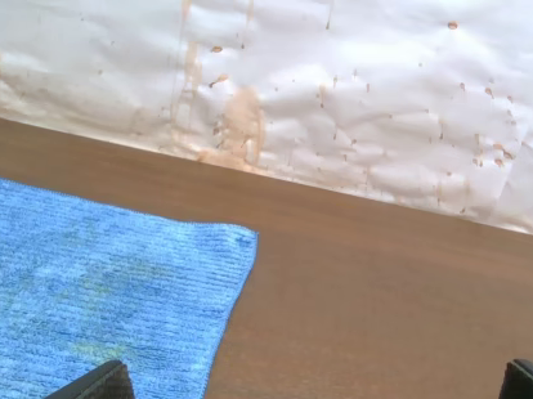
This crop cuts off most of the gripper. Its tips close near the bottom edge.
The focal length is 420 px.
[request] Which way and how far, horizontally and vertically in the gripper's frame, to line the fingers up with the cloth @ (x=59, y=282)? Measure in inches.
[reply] 8.6 inches to the left; 4.6 inches down
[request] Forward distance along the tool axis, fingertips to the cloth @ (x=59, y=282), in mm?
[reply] 205 millimetres
